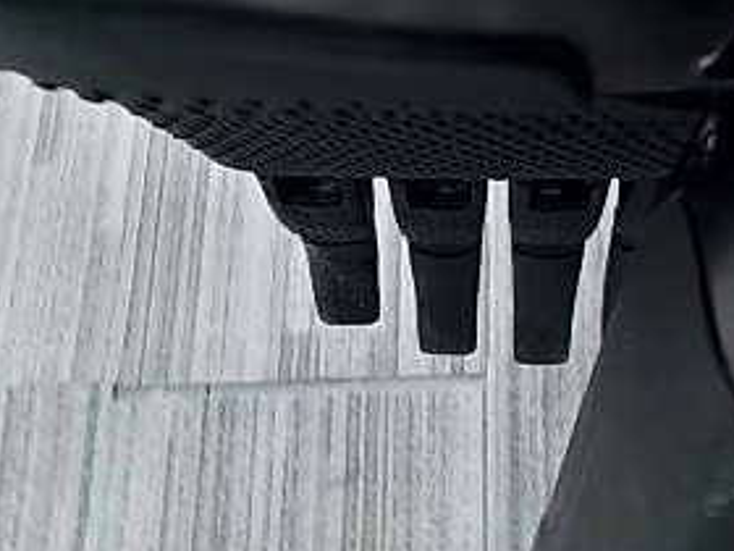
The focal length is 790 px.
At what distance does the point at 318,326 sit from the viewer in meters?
0.637

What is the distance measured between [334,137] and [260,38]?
0.061 ft

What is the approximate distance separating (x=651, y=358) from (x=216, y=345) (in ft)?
1.979

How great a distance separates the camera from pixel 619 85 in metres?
0.065

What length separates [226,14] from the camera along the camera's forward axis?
0.066 metres

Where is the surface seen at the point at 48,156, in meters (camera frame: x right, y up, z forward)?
(-0.268, 0.100, 0.756)

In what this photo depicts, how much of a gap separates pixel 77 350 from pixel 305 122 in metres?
0.642

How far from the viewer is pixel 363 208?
133 mm

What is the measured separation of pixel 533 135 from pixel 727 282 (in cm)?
2.6

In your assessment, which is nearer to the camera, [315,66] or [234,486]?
[315,66]

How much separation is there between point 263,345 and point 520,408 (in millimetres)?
209

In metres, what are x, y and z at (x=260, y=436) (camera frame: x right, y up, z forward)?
(-0.078, -0.122, 0.614)

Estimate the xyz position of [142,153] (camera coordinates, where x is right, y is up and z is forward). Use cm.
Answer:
(-18.6, 10.2, 73.5)

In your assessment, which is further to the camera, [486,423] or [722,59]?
[486,423]

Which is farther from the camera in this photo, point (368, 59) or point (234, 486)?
point (234, 486)

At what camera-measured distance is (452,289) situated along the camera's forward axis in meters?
0.165

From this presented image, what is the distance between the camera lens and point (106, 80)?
0.075m

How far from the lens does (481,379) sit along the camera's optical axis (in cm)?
58.6

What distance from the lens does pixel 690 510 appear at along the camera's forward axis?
0.064m

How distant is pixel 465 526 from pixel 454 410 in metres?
0.085

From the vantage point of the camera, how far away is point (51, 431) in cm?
65.9
